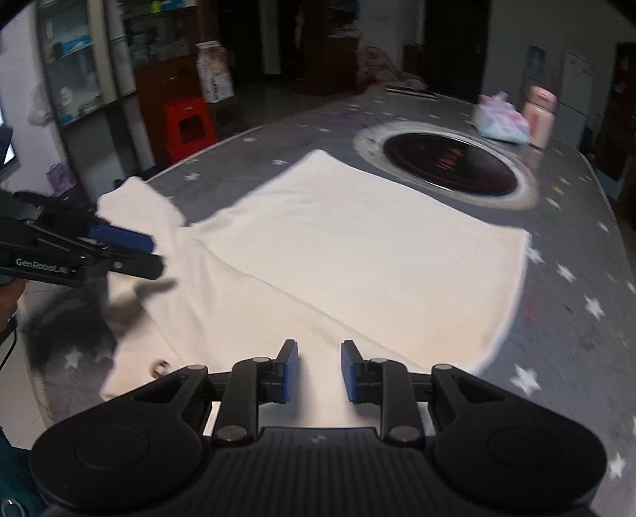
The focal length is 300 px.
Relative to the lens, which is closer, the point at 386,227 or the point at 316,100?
the point at 386,227

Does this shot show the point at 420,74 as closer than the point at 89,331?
No

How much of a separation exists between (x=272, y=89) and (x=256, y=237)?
4497 millimetres

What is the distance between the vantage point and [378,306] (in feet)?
0.692

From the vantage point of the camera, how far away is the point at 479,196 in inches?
13.31

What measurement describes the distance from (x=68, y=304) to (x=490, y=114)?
763 mm

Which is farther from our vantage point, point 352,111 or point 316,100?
point 316,100

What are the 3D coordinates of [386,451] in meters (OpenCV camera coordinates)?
(0.013, 0.034, 0.049)

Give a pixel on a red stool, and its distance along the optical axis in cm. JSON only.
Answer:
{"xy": [189, 127], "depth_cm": 167.9}

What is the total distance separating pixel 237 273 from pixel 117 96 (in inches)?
65.84

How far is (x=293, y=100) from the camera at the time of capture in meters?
3.171

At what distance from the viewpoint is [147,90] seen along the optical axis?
147.3cm

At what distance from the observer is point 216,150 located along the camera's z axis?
1.439 ft

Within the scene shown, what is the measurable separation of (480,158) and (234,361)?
0.498 meters

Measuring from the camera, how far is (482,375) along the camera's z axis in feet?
0.567

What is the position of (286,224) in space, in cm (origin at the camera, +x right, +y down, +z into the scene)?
(-3.0, -4.9, 27.8)

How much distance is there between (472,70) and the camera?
3.162 meters

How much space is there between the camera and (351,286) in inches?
8.86
